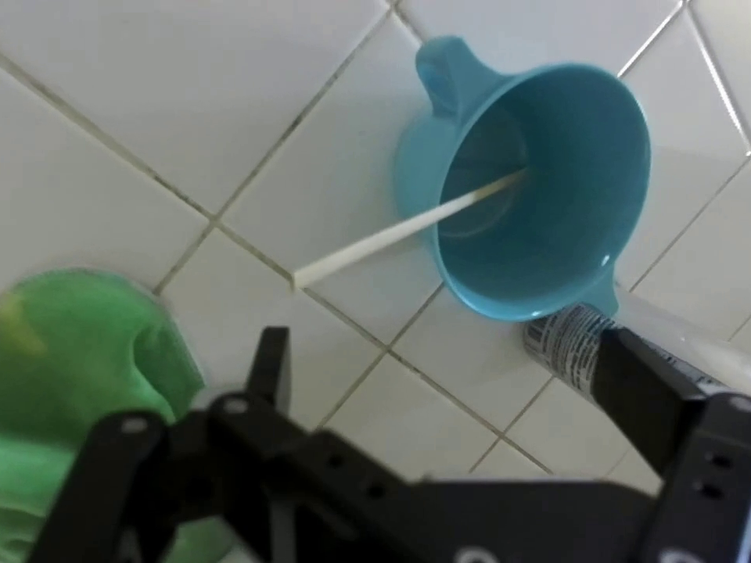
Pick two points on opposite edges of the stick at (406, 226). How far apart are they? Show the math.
Real size ≈ 12.3 cm
Edges: (291, 283), (525, 168)
Size in the image = √((525 - 291)² + (283 - 168)²) = 261 px
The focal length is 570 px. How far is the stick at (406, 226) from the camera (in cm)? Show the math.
Distance = focal length × real size / size in the image = 570 × 12.3 / 261 = 26.9 cm
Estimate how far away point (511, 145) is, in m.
0.266
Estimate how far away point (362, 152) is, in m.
0.250
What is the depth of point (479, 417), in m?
0.340
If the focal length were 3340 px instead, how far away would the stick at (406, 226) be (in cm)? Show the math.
Distance = focal length × real size / size in the image = 3340 × 12.3 / 261 = 157.4 cm
